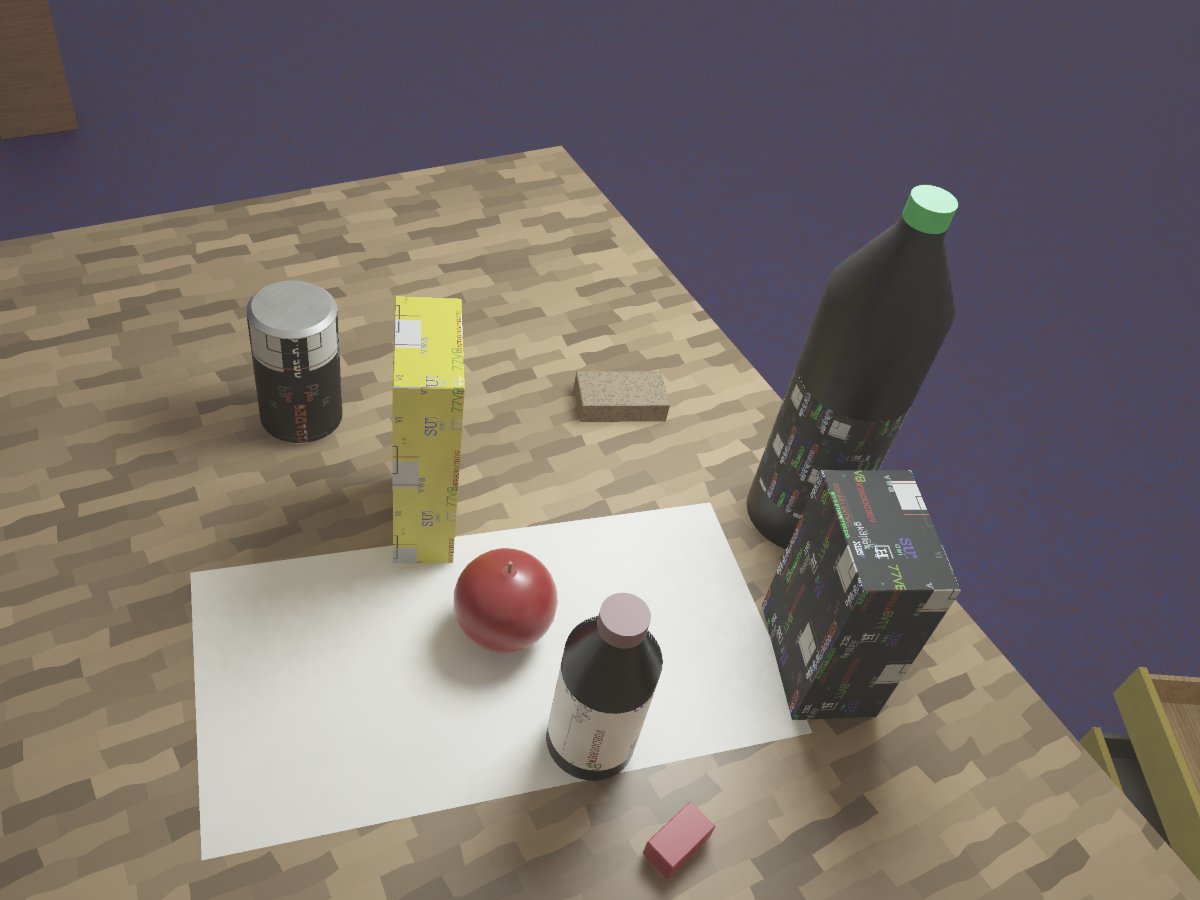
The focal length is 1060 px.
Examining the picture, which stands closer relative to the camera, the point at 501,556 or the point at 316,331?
the point at 501,556

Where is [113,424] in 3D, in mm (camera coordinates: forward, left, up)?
(850, 390, 20)

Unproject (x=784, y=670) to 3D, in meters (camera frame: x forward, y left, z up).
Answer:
(0.768, -0.134, -0.160)

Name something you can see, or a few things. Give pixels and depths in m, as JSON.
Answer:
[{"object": "block", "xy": [678, 840], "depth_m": 0.663}, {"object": "box", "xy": [856, 593], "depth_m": 0.647}]

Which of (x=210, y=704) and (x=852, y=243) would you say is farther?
(x=852, y=243)

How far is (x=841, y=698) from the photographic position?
29.01 inches

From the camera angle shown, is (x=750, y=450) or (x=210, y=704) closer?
(x=210, y=704)

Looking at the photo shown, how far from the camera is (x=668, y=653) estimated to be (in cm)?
77.7

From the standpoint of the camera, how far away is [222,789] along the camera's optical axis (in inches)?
26.09

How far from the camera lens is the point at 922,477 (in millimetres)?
2187

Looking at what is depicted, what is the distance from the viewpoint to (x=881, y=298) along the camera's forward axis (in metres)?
0.69

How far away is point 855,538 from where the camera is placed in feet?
2.19

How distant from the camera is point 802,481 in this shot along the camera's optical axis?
0.81 metres

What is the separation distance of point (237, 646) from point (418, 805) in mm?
172

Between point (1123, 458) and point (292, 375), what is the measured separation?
6.714ft

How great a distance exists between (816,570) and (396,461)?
0.29m

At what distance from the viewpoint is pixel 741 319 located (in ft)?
8.06

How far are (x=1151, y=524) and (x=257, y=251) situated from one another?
6.260ft
